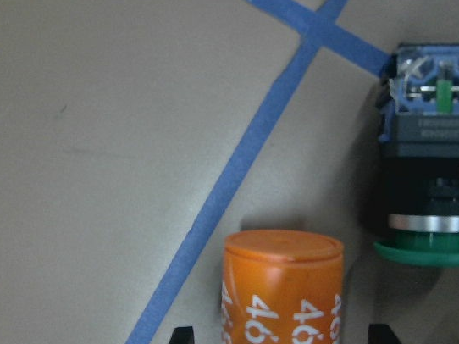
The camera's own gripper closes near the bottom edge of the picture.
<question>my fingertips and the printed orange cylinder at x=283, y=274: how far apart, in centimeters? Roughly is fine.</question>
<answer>4 centimeters</answer>
